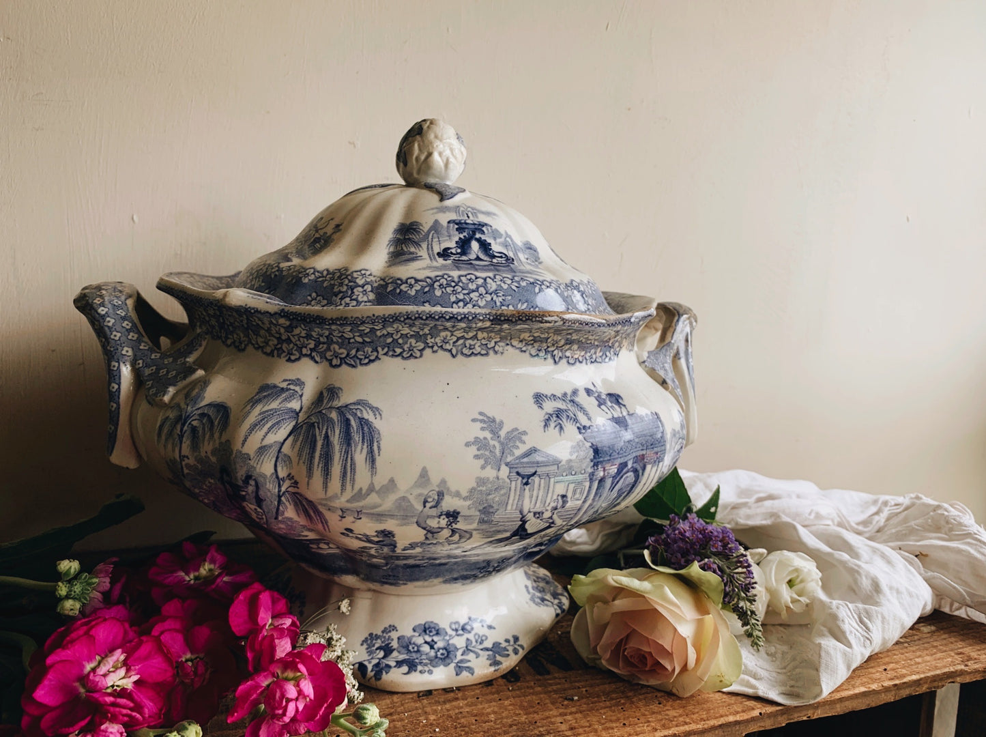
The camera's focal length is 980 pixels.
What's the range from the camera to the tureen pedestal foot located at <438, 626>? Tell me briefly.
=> Approximately 587 millimetres.
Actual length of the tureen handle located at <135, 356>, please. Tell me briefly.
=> 103 millimetres, roughly.
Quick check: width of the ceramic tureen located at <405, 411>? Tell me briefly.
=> 339 millimetres wide.
